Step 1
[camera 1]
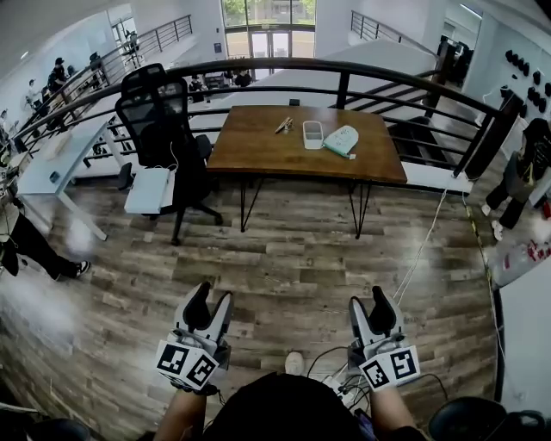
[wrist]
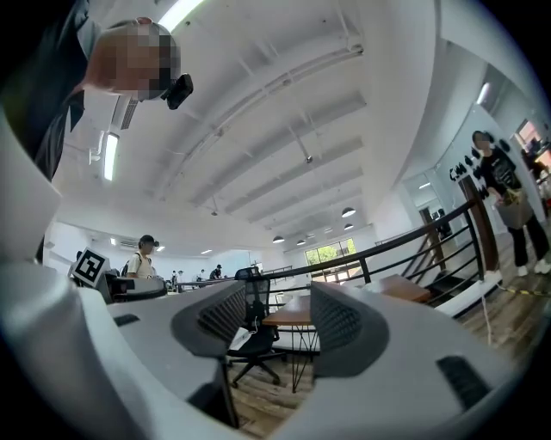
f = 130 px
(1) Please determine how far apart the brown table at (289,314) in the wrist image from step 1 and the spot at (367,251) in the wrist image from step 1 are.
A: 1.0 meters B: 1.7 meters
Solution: A
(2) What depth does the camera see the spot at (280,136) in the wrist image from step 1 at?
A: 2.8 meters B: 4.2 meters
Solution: A
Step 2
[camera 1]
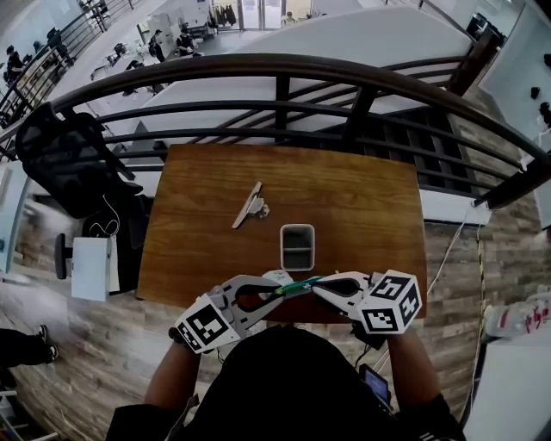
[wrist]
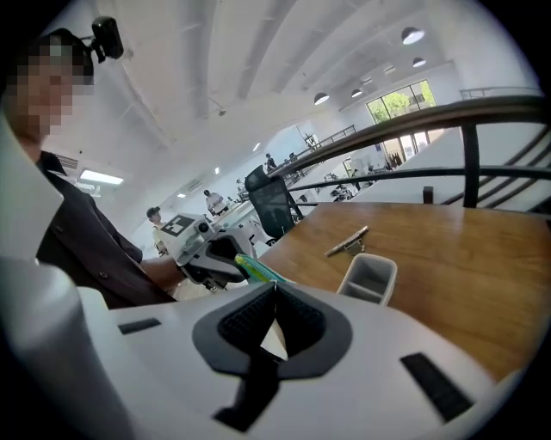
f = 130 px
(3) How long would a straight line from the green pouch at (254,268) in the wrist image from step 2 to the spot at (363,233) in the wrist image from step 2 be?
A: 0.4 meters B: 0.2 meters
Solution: A
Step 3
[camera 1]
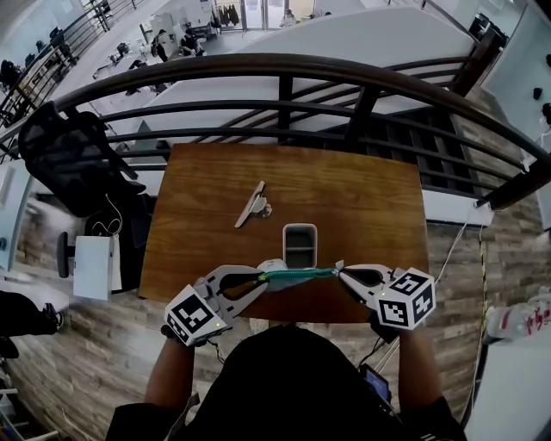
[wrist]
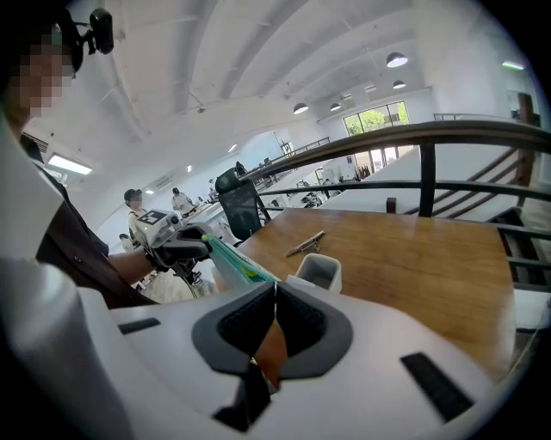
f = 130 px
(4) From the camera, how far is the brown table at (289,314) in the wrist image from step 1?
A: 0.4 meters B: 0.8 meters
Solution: B
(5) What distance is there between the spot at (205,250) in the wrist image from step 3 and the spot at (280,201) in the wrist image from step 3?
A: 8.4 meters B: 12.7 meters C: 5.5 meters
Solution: C
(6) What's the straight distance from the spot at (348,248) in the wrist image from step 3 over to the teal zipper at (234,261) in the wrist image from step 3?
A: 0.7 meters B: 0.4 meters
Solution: B
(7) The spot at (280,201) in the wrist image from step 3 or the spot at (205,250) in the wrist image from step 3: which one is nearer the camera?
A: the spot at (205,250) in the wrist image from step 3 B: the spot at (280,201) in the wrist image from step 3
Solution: A
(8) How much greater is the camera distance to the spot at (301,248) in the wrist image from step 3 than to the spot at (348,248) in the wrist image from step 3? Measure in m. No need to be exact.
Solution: 0.1 meters
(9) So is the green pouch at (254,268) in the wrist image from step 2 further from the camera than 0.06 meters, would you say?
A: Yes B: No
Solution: A
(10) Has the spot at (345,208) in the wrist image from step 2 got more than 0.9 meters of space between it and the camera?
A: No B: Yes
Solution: A
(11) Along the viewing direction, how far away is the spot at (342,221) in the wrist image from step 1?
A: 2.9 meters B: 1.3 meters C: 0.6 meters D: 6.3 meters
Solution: D
